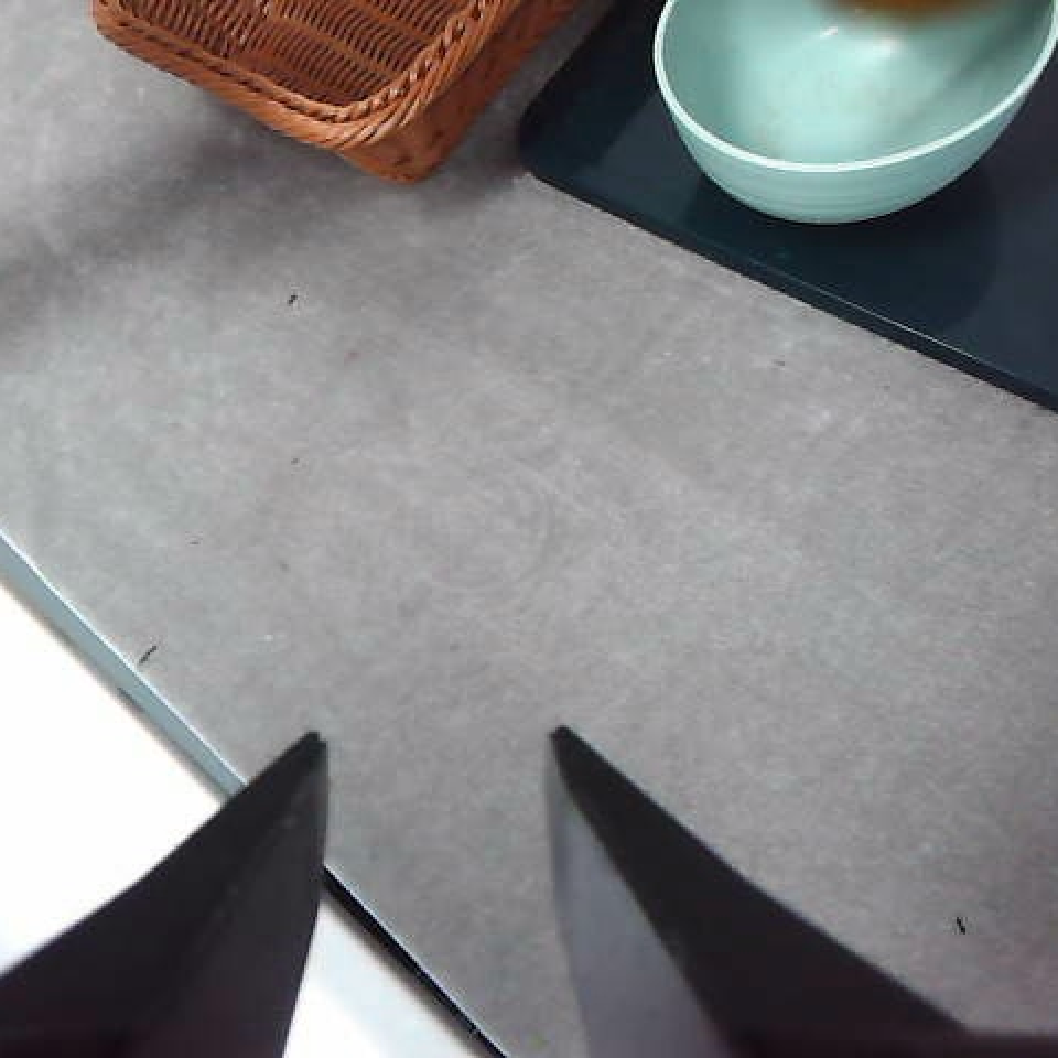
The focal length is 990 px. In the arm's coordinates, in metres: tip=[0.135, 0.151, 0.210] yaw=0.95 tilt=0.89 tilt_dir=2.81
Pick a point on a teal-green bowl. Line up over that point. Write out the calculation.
Teal-green bowl: at (827, 111)
Going straight down, the gripper lands at: (654, 920)
Offset right in the picture ≈ 0.090 m
Offset up in the picture ≈ 0.275 m
Picture right, in the arm's axes = (cos(yaw), sin(yaw)) = (cos(0.95), sin(0.95)) = (0.582, 0.813)
Picture up, in the arm's axes = (-sin(yaw), cos(yaw)) = (-0.813, 0.582)
Move = offset right * picture right + offset up * picture up = 0.090 * (0.582, 0.813) + 0.275 * (-0.813, 0.582) = (-0.171, 0.233) m
New position = tip + move = (0.135, 0.151) + (-0.171, 0.233) = (-0.036, 0.384) m
Distance to move = sqrt((-0.171)^2 + 0.233^2) = 0.289 m
Lined up before the move (within 0.02 m)? 0.289 >= 0.02, so no
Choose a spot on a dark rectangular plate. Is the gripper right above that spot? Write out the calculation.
Dark rectangular plate: at (995, 276)
Going straight down, the gripper lands at: (654, 920)
Offset right in the picture ≈ 0.129 m
Offset up in the picture ≈ 0.193 m
Picture right, in the arm's axes = (cos(yaw), sin(yaw)) = (cos(0.95), sin(0.95)) = (0.582, 0.813)
Picture up, in the arm's axes = (-sin(yaw), cos(yaw)) = (-0.813, 0.582)
Move = offset right * picture right + offset up * picture up = 0.129 * (0.582, 0.813) + 0.193 * (-0.813, 0.582) = (-0.082, 0.217) m
New position = tip + move = (0.135, 0.151) + (-0.082, 0.217) = (0.053, 0.368) m
Distance to move = sqrt((-0.082)^2 + 0.217^2) = 0.232 m
Lined up (within 0.02 m)? 0.232 >= 0.02, so no
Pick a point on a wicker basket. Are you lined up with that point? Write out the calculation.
Wicker basket: at (397, 93)
Going straight down, the gripper lands at: (654, 920)
Offset right in the picture ≈ -0.055 m
Offset up in the picture ≈ 0.269 m
Picture right, in the arm's axes = (cos(yaw), sin(yaw)) = (cos(0.95), sin(0.95)) = (0.582, 0.813)
Picture up, in the arm's axes = (-sin(yaw), cos(yaw)) = (-0.813, 0.582)
Move = offset right * picture right + offset up * picture up = -0.055 * (0.582, 0.813) + 0.269 * (-0.813, 0.582) = (-0.251, 0.112) m
New position = tip + move = (0.135, 0.151) + (-0.251, 0.112) = (-0.116, 0.263) m
Distance to move = sqrt((-0.251)^2 + 0.112^2) = 0.275 m
Lined up (within 0.02 m)? 0.275 >= 0.02, so no
